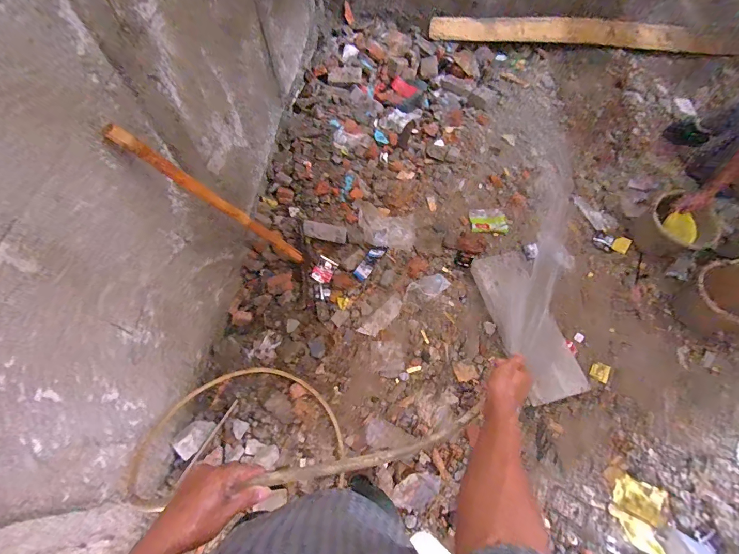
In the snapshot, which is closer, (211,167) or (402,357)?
(211,167)

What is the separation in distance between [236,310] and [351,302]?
481 mm

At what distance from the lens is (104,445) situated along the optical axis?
2.863 ft

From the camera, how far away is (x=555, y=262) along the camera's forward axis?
1.53 metres

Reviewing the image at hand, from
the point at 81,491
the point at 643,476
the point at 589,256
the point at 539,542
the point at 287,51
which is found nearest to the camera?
the point at 539,542

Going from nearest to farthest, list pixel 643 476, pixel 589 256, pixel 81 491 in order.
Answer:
pixel 81 491
pixel 643 476
pixel 589 256

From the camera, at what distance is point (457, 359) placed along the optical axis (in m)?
1.35

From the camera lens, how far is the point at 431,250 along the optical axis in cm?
158.6

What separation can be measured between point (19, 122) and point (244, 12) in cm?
105.2

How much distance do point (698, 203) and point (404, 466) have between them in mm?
1522

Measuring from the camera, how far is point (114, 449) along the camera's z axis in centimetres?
91.4

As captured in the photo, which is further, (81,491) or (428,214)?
(428,214)

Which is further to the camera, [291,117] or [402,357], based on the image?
[291,117]

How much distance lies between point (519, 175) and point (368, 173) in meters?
0.77

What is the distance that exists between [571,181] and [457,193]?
0.58 meters

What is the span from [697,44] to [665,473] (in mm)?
2152

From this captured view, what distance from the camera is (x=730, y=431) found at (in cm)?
119.8

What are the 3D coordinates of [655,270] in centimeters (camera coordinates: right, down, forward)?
(120.5, -2.7, 147.2)

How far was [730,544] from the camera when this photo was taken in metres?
1.06

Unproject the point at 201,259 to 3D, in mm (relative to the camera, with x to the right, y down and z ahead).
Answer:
(-599, -62, 1248)

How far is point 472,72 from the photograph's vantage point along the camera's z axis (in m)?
2.07

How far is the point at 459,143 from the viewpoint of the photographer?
1887 millimetres

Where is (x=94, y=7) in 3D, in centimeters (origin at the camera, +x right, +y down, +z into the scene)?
(-59.0, -57.8, 75.0)
